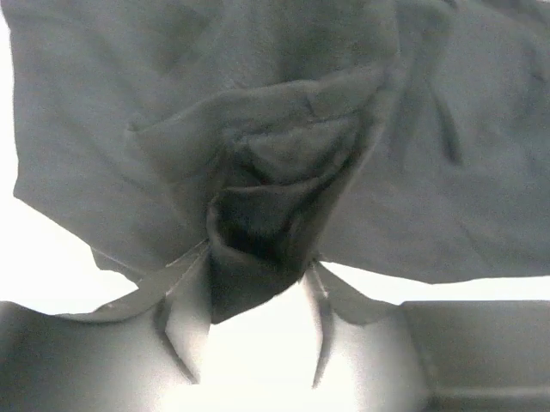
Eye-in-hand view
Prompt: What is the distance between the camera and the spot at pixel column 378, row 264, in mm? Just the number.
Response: 285

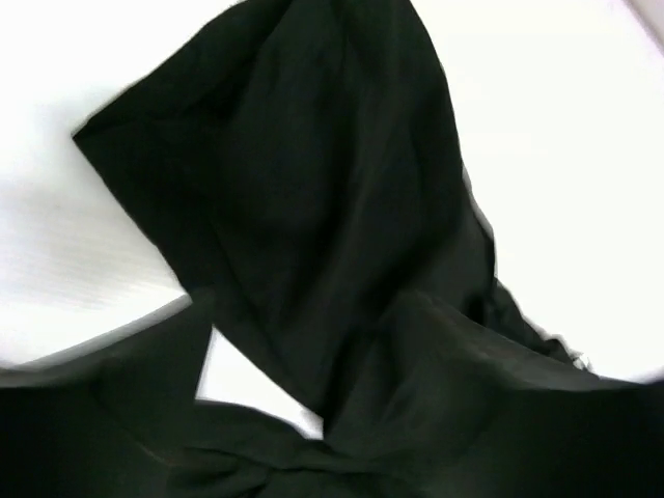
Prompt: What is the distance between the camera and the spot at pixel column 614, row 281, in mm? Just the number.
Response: 457

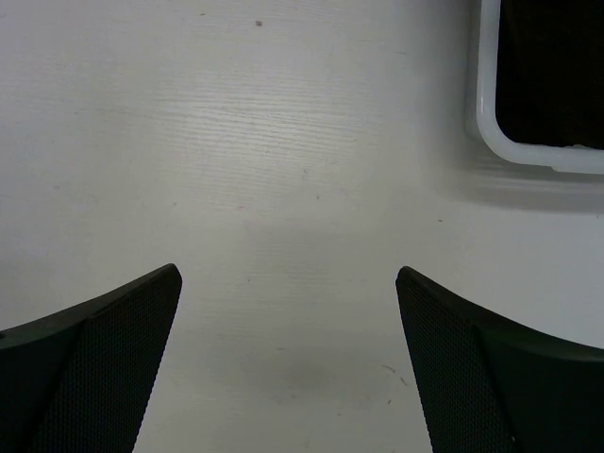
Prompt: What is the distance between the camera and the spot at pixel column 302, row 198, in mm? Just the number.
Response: 370

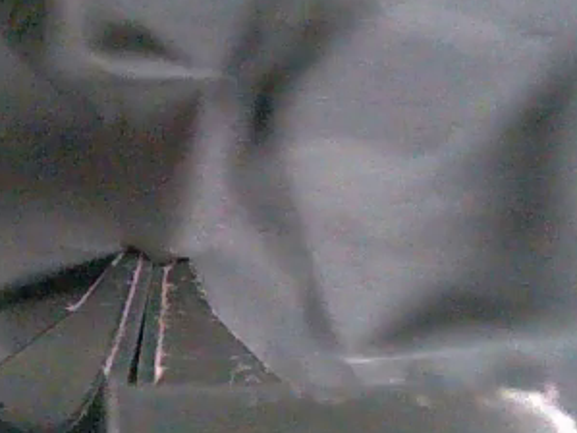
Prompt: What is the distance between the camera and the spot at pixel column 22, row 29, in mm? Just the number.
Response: 159

